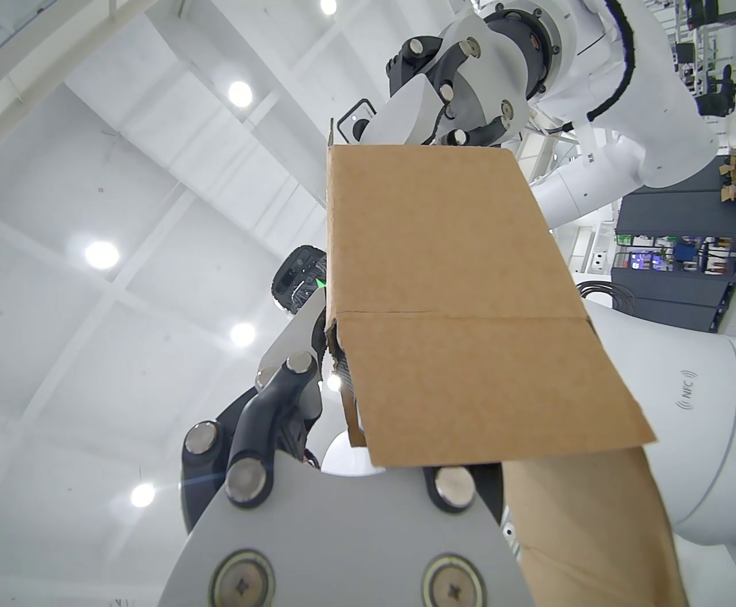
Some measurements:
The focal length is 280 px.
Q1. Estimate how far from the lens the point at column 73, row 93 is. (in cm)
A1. 339.5

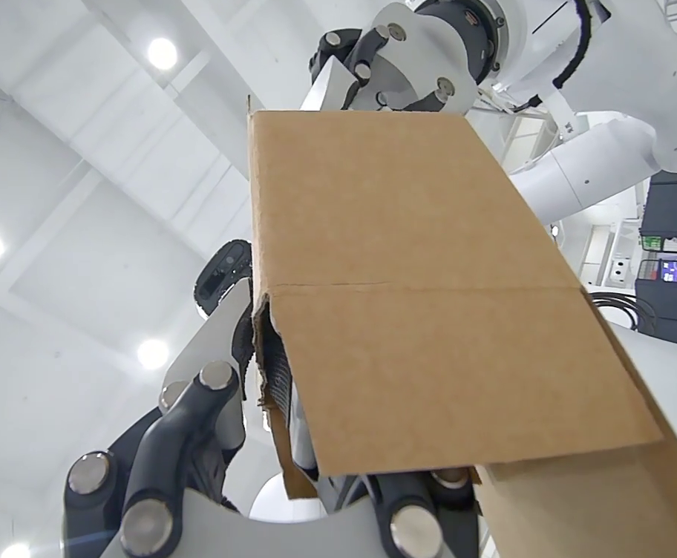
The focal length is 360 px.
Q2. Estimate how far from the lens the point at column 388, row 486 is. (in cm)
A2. 6.6

